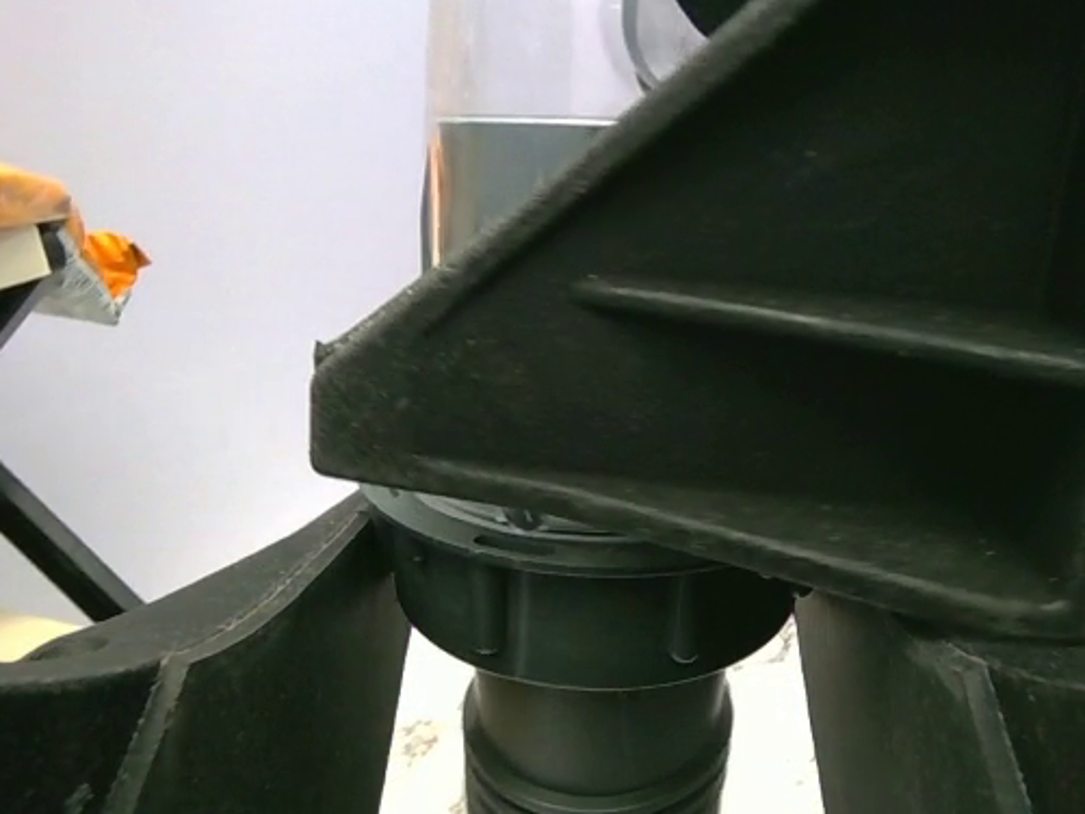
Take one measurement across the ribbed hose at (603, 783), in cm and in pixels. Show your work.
Real size: about 4.0 cm
Edge pixels: (466, 783), (722, 783)
Size in pixels = 722 - 466 = 256 px
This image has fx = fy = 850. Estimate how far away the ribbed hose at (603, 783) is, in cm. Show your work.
Depth = focal length * real size / size in pixels = 850 * 4.0 / 256 = 13.3 cm
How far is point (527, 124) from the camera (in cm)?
10.0
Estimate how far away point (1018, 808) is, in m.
0.06
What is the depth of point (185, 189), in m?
0.65
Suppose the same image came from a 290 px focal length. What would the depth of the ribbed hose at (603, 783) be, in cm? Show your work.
Depth = focal length * real size / size in pixels = 290 * 4.0 / 256 = 4.5 cm
